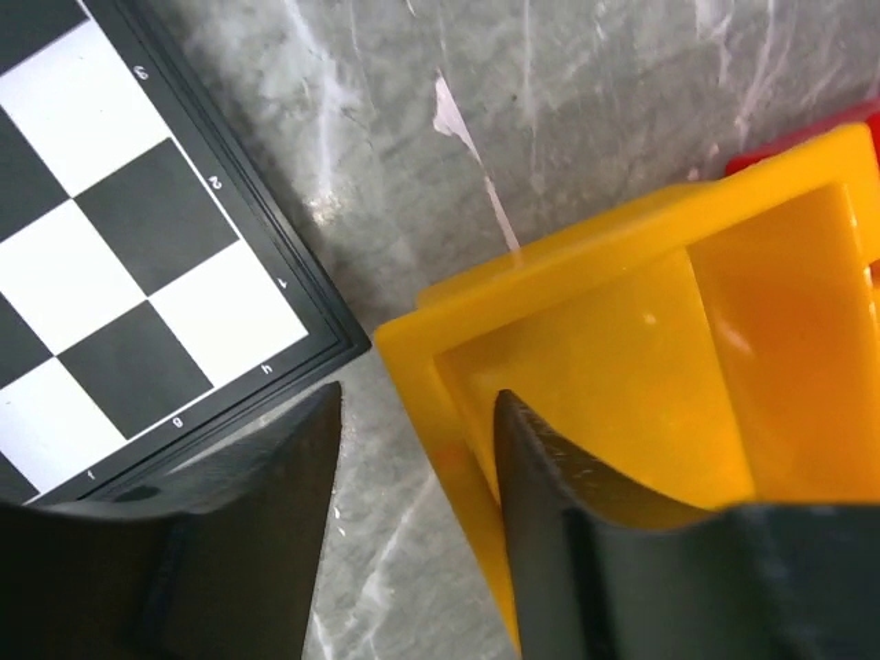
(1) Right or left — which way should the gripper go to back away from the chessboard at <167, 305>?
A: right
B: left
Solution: A
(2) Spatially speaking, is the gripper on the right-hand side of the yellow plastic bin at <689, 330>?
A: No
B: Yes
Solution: A
